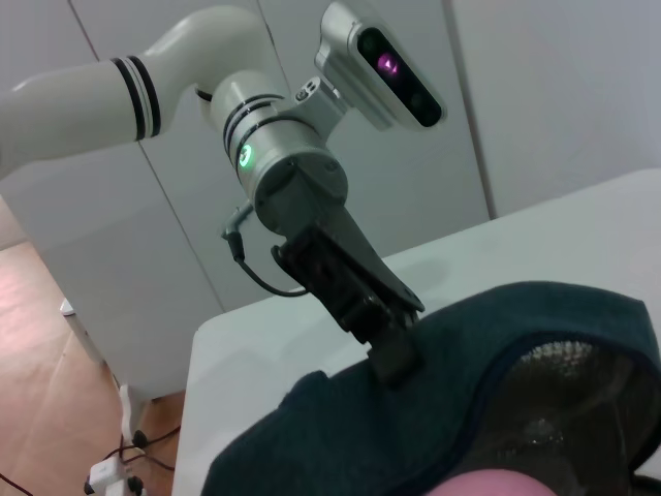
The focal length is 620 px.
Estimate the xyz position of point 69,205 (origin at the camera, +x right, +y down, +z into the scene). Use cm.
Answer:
(-64.0, -10.8, 150.9)

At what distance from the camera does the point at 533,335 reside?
253 millimetres

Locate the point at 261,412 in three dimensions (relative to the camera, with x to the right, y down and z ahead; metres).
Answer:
(-0.070, 0.150, 0.579)

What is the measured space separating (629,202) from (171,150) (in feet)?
3.49

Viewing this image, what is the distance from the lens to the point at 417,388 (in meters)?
0.27

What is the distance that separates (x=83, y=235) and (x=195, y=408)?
1.07 m

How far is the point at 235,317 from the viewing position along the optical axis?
73.4 centimetres

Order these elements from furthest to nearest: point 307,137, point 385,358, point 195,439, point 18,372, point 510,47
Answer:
point 18,372, point 510,47, point 195,439, point 307,137, point 385,358

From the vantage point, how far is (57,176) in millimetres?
1472

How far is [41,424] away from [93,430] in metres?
0.23

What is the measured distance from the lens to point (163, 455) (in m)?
1.65

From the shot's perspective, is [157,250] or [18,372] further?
[18,372]

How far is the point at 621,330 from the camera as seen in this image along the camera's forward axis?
0.854 feet

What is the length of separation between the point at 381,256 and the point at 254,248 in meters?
0.33

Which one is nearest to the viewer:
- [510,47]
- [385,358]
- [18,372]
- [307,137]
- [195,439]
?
[385,358]

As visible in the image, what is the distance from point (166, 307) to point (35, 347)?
1.02 metres

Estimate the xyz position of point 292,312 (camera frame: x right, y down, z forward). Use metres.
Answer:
(-0.050, 0.071, 0.708)

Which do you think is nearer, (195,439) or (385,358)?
(385,358)

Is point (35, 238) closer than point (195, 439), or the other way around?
point (195, 439)

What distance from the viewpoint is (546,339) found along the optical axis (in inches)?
10.06

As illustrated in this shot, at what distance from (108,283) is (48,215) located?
0.739 ft

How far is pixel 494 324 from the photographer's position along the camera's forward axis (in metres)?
0.26

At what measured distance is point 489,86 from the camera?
48.78 inches
